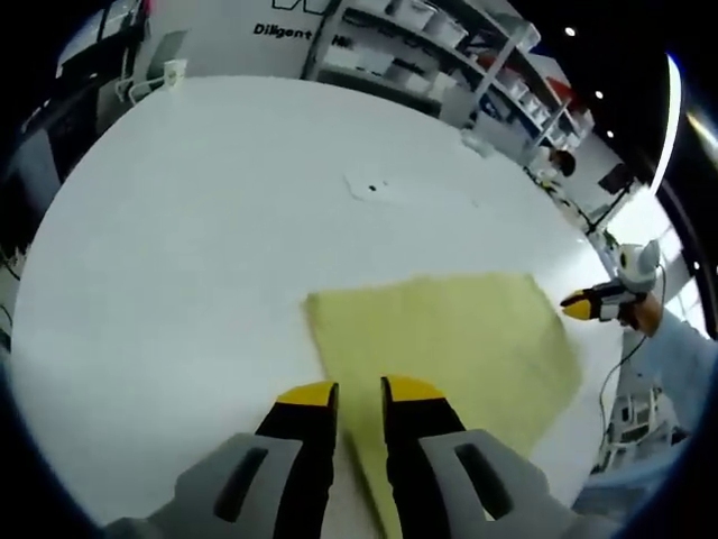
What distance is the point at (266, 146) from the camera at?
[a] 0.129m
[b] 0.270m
[b] 0.270m
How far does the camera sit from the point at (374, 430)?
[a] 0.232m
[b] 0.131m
[b] 0.131m
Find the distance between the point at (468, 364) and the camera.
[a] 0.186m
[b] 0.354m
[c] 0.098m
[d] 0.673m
[a] 0.186m
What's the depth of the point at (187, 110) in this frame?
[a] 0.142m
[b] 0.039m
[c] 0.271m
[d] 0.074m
[c] 0.271m
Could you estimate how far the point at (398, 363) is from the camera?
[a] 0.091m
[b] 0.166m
[b] 0.166m
